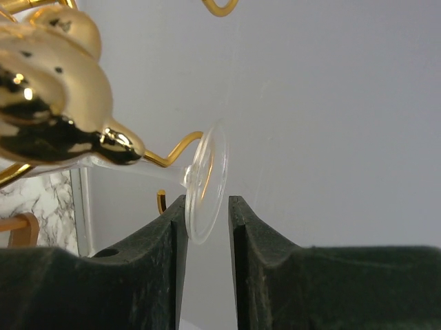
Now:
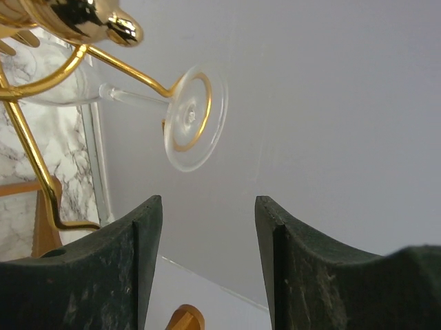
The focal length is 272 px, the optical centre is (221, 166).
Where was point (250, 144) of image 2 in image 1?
[246, 185]
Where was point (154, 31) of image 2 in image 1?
[149, 66]
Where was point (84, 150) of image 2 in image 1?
[67, 183]
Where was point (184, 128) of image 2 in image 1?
moved
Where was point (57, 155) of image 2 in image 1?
[37, 190]
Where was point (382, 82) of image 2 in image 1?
[385, 132]
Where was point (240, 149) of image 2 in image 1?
[235, 190]
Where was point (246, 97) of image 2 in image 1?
[243, 138]
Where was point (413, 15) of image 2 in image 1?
[417, 68]
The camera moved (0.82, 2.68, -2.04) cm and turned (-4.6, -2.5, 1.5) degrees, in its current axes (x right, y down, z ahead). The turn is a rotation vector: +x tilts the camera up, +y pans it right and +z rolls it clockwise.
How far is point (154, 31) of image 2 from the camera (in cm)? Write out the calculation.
In image 1: (149, 66)
Lens distortion: small
Corrected for the turn = (149, 66) rotated by (4.6, 2.5, -1.5) degrees = (156, 44)
Disparity in y = 44 - 31 = 13 px
Pixels from centre = 44 - 166 = -122 px
Depth = (focal length × move down - pixels from centre × move ahead) / disparity = (272 × 2.68 - (-122) × (-2.04)) / 13 = (728.96 - 248.88) / 13 = 480.08 / 13 = 36.9 cm
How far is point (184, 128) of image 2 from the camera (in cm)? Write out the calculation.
In image 1: it moved, so can't triangulate
Estimated depth ≈ 16.8 cm
